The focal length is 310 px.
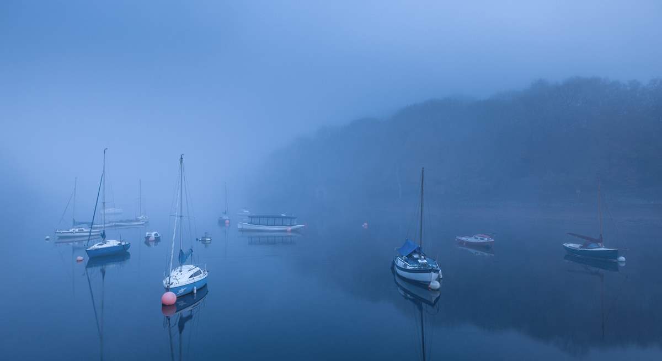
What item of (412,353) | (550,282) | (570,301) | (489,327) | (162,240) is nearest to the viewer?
(412,353)

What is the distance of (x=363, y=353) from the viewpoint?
824 inches

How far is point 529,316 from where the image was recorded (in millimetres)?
26562

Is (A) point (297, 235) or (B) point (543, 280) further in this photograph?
(A) point (297, 235)

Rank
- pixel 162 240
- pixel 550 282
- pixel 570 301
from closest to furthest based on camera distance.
pixel 570 301 → pixel 550 282 → pixel 162 240

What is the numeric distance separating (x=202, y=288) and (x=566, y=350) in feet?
106

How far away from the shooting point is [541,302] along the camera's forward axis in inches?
1161

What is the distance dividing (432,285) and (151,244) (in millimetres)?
57689

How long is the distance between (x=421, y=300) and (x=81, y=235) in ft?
257

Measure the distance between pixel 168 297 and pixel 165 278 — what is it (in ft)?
7.91

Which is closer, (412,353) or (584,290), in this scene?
(412,353)

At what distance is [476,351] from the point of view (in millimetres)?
21297

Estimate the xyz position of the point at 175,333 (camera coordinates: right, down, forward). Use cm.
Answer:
(-1188, 1169, 2366)

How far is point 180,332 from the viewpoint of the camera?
23828 millimetres

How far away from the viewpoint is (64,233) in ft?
229

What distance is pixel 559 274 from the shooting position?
3809 cm

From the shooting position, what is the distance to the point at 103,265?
45969mm

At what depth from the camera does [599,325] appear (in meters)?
24.6

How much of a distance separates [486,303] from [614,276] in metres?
20.4

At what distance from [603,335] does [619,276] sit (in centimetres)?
1901

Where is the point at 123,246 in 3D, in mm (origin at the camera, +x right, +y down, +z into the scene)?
(-34958, 11049, 52219)

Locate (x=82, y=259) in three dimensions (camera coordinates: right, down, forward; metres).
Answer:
(-38.57, 12.24, 48.16)

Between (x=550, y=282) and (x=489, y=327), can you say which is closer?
(x=489, y=327)
